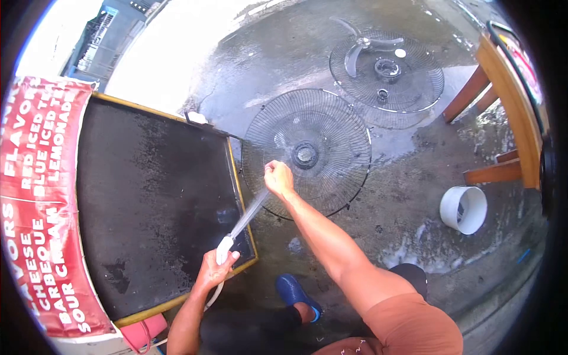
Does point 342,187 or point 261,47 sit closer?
point 342,187

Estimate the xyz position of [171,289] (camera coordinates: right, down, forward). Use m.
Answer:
(-0.276, 0.300, 0.351)

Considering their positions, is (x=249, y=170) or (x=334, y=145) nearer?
(x=334, y=145)

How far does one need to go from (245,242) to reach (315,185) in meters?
0.360

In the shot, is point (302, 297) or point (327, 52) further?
point (327, 52)

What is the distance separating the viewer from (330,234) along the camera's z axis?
0.342m

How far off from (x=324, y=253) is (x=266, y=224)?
451 mm

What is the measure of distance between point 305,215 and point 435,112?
2.353 feet

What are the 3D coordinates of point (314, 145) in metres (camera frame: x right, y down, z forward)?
(0.152, -0.116, 0.702)

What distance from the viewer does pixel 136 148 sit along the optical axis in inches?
15.65

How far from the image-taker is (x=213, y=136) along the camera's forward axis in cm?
70.8

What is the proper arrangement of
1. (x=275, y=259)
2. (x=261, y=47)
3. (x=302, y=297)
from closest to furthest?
(x=302, y=297), (x=275, y=259), (x=261, y=47)

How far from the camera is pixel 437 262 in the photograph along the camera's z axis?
17.01 inches

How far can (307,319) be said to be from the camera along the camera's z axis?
54.5 centimetres

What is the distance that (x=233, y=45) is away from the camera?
1114 mm

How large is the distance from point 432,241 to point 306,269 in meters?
0.524

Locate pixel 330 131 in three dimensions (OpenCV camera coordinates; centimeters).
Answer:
(21.0, -17.1, 67.4)

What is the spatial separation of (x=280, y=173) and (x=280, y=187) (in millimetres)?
48

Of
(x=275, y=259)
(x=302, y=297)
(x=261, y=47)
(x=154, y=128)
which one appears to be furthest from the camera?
(x=261, y=47)

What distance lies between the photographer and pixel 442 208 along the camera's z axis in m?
0.424

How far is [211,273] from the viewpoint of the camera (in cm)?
38.2

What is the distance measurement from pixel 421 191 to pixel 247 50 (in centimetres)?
127.4

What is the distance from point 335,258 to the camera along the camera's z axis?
31.7 cm
